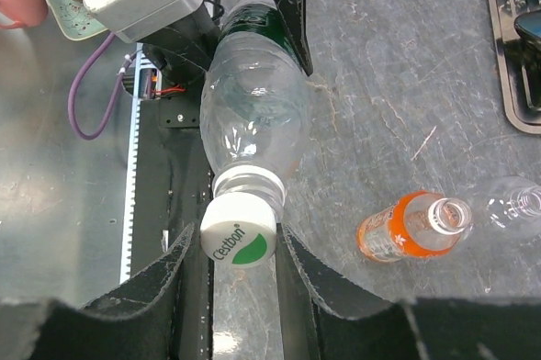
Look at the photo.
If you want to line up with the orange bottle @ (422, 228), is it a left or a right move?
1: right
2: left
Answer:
1
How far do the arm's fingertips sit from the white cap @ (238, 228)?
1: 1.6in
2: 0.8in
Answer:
2
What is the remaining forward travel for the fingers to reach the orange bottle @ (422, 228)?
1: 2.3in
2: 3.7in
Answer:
2
